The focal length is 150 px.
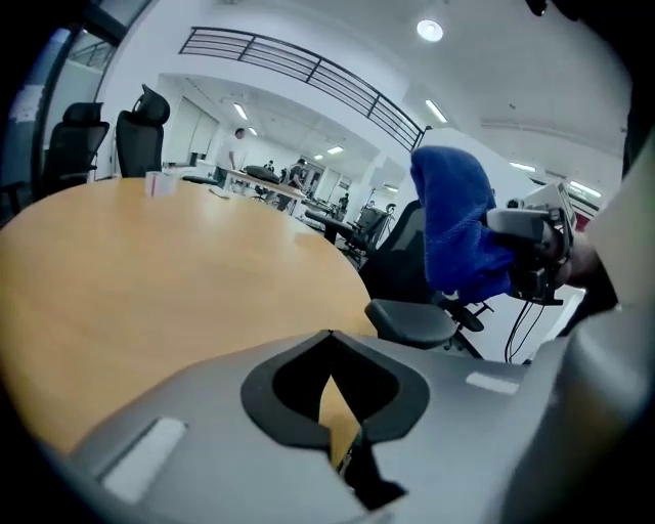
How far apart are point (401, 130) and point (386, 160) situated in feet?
3.185

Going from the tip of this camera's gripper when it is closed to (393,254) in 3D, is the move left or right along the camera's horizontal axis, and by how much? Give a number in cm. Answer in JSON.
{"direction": "right", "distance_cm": 28.6}

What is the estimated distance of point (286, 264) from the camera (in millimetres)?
333

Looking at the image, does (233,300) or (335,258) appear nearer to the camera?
(233,300)

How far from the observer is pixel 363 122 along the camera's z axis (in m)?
2.735

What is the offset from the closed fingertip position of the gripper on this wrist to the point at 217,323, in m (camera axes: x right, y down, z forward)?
(-0.139, 0.026, 0.039)

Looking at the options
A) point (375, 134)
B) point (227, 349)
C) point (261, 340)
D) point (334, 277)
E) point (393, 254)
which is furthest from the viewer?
point (375, 134)

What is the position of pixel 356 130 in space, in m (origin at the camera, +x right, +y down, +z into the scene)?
(0.596, -2.749, 2.789)

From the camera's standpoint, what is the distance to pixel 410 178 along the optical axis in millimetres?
3386

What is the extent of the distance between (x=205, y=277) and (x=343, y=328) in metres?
0.229

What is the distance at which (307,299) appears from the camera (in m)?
0.262

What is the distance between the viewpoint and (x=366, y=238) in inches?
93.83

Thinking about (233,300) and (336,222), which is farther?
(336,222)

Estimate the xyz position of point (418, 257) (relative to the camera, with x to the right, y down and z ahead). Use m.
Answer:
(0.371, 0.005, 0.593)

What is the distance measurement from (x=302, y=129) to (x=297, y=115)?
0.942 m

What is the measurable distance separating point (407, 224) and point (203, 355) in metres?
0.792

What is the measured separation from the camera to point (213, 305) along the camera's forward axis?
166 mm

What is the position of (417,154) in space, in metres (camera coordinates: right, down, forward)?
(0.081, -0.095, 0.116)

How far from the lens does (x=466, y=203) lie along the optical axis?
0.313ft

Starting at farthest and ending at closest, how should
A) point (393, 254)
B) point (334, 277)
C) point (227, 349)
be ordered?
point (393, 254)
point (334, 277)
point (227, 349)

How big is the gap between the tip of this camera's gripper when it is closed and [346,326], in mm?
144

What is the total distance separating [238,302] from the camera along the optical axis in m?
0.192

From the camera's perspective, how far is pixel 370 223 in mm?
3182

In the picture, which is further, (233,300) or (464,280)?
(233,300)

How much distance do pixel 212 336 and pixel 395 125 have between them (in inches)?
188.67

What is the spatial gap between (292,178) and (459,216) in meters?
3.423

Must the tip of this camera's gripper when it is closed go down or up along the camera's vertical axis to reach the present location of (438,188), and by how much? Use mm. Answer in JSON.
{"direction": "up", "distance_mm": 109}
